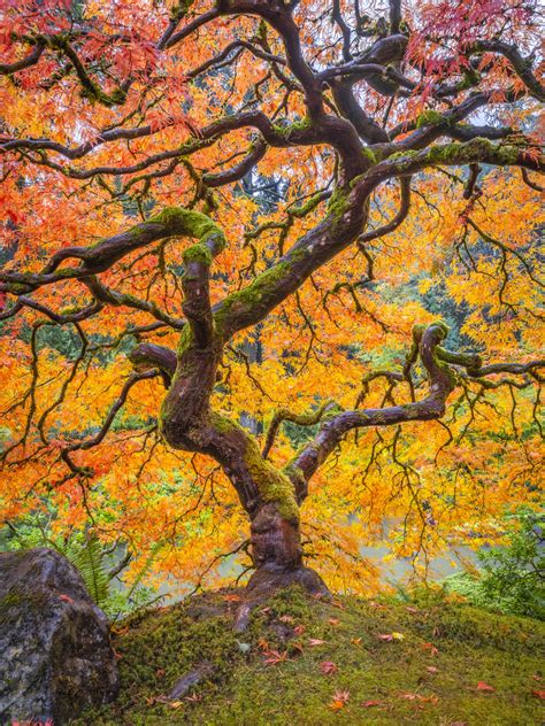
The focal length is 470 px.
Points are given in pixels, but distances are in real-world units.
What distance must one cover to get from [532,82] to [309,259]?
1.57m

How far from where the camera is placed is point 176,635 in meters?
2.62

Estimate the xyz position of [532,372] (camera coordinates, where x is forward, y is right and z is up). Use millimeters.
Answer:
(3961, 2209, -83)

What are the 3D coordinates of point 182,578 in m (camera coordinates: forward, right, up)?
(5.62, -1.09, -2.59)

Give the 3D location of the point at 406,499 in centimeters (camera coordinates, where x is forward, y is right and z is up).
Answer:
(543, 156, -159)

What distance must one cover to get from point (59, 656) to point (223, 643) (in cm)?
79

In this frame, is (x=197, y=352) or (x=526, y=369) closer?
(x=197, y=352)

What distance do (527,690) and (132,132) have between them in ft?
11.8

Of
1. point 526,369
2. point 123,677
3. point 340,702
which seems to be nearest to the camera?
point 340,702

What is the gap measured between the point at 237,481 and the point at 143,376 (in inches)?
41.0

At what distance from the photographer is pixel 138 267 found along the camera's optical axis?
451 centimetres

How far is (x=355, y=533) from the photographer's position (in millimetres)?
6023

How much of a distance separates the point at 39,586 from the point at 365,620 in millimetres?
1781

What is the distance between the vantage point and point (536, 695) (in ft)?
7.09

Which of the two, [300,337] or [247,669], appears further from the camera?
[300,337]

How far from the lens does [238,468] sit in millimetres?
2971

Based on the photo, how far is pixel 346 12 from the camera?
13.9ft

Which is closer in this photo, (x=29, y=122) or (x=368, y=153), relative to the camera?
(x=368, y=153)

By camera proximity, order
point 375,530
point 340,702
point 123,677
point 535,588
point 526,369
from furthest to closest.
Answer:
point 375,530, point 535,588, point 526,369, point 123,677, point 340,702

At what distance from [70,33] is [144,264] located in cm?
253

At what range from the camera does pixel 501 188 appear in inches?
209

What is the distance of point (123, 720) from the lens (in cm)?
202

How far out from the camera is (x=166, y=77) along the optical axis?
249 cm
